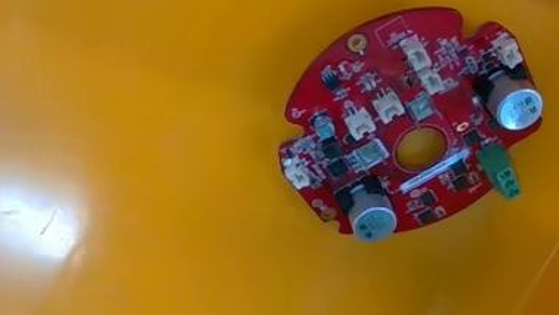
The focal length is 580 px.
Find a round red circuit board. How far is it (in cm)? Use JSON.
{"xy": [411, 120], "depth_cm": 20.2}
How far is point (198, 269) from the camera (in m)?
0.234
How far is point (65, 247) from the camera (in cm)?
22.4
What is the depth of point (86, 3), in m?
0.187
